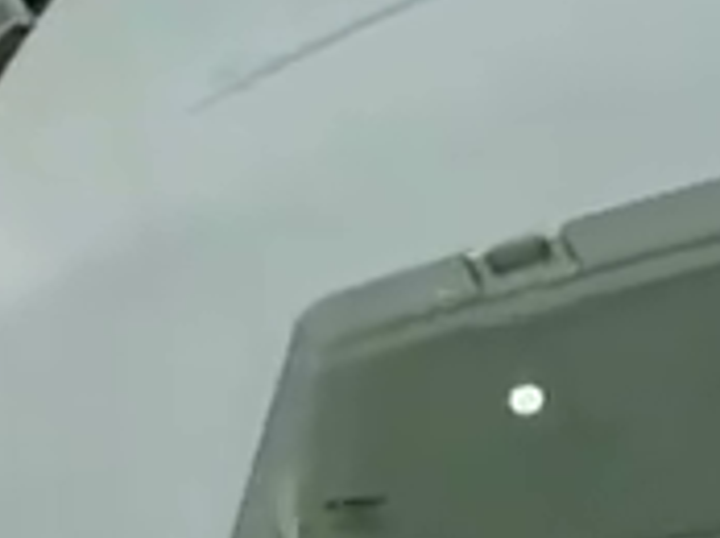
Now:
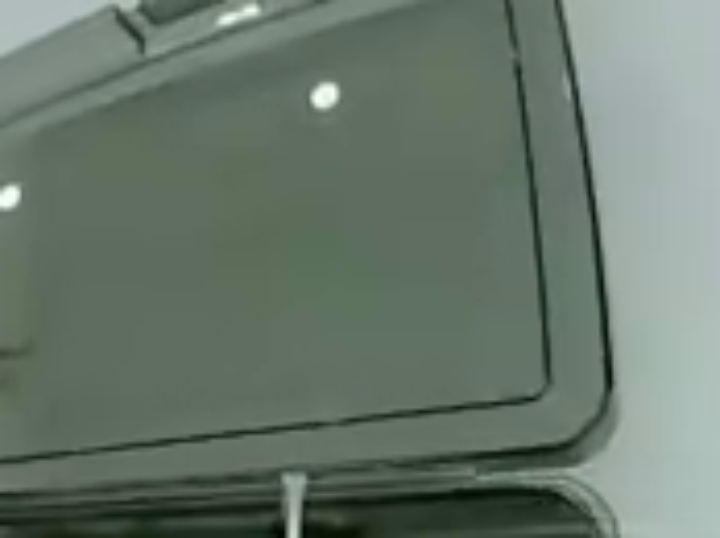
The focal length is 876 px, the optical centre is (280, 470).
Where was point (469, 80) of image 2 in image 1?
out of view
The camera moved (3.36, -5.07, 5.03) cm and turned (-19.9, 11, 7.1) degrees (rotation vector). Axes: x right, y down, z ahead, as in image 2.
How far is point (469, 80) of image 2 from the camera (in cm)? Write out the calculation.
In image 1: out of view, so can't triangulate
Estimated depth ≈ 14.0 cm
